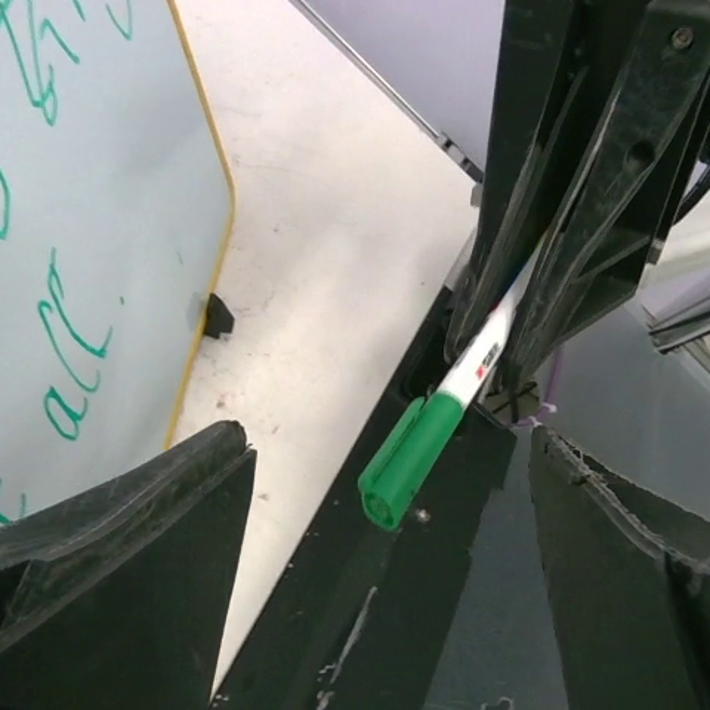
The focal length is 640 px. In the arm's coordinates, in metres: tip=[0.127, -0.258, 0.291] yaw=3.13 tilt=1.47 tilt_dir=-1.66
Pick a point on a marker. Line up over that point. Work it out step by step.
Marker: at (391, 479)
Going straight down, the gripper lands at: (95, 614)
Offset right in the picture: about 0.010 m
Offset up in the picture: about -0.005 m, ignoring height (the point only appears above the landing spot because of the viewpoint)
Picture right, in the arm's axes = (cos(yaw), sin(yaw)) = (cos(3.13), sin(3.13)) = (-1.000, 0.012)
Picture up, in the arm's axes = (-sin(yaw), cos(yaw)) = (-0.012, -1.000)
Move = offset right * picture right + offset up * picture up = 0.010 * (-1.000, 0.012) + (-0.005) * (-0.012, -1.000) = (-0.010, 0.005) m
Goal = tip + move = (0.127, -0.258) + (-0.010, 0.005) = (0.117, -0.253) m
Distance to move = sqrt((-0.010)^2 + 0.005^2) = 0.011 m
Lined up before moving (within 0.02 m)? 0.011 < 0.02, so yes
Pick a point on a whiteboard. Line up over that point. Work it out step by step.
Whiteboard: at (8, 188)
Going straight down, the gripper lands at: (95, 614)
Offset right in the picture: about -0.099 m
Offset up in the picture: about 0.109 m
Picture right, in the arm's axes = (cos(yaw), sin(yaw)) = (cos(3.13), sin(3.13)) = (-1.000, 0.012)
Picture up, in the arm's axes = (-sin(yaw), cos(yaw)) = (-0.012, -1.000)
Move = offset right * picture right + offset up * picture up = -0.099 * (-1.000, 0.012) + 0.109 * (-0.012, -1.000) = (0.098, -0.110) m
Goal = tip + move = (0.127, -0.258) + (0.098, -0.110) = (0.225, -0.368) m
Distance to move = sqrt(0.098^2 + (-0.110)^2) = 0.147 m
Lined up before moving (within 0.02 m)? 0.147 >= 0.02, so no
